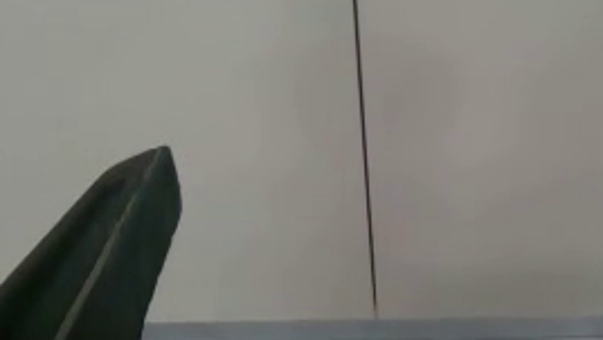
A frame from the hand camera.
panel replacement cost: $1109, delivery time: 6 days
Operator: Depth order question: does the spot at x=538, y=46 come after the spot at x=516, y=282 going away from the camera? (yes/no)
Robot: no
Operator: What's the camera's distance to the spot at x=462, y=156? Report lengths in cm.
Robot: approx. 59.8 cm
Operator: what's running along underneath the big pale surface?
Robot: a bluish-grey strip runs along under the pale surface.
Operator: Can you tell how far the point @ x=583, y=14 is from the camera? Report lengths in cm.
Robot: approx. 50.0 cm
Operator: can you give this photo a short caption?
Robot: dark gripper finger by a pale panel
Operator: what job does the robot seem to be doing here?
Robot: it's hard to tell, since the gripper is just near a plain pale surface and isn't visibly holding anything.
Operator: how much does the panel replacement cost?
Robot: $1109
